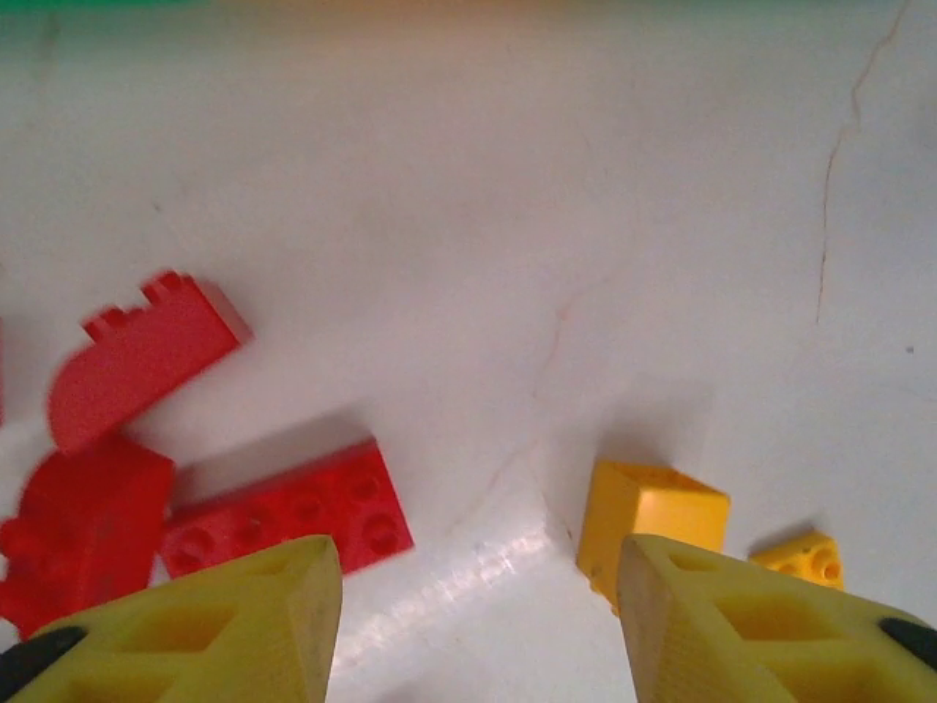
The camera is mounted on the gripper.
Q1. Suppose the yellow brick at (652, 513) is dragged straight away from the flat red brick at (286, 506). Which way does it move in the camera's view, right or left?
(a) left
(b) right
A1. b

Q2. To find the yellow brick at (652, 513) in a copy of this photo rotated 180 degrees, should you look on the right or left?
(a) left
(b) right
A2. a

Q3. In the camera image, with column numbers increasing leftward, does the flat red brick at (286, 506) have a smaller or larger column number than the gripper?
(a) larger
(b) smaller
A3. a

